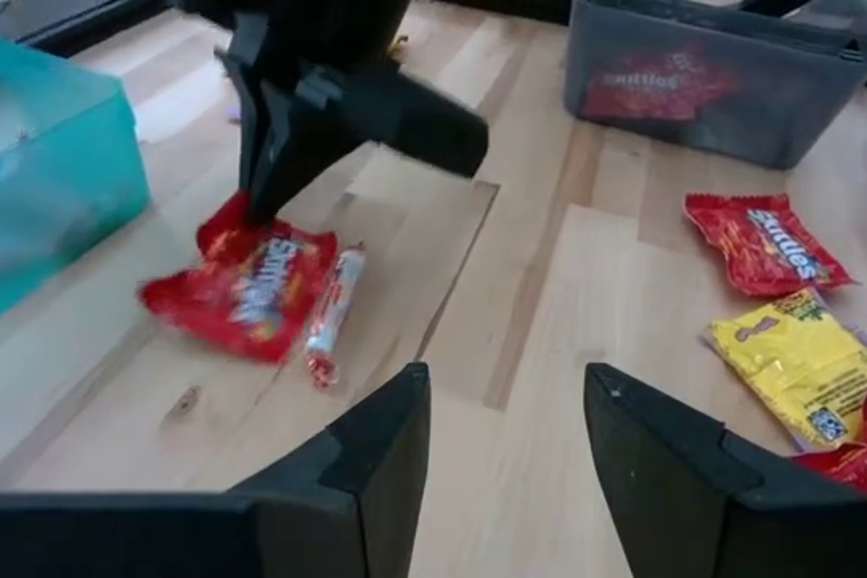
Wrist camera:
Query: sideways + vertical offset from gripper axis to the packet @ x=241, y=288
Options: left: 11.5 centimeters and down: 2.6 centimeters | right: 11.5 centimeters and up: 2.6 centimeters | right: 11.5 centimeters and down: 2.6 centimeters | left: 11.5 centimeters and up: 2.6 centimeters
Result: left: 11.5 centimeters and down: 2.6 centimeters
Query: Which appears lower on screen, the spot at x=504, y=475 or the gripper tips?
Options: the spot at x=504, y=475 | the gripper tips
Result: the spot at x=504, y=475
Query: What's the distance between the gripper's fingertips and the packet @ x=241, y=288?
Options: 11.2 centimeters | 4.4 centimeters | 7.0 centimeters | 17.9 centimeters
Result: 17.9 centimeters
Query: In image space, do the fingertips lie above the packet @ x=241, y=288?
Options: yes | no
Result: no
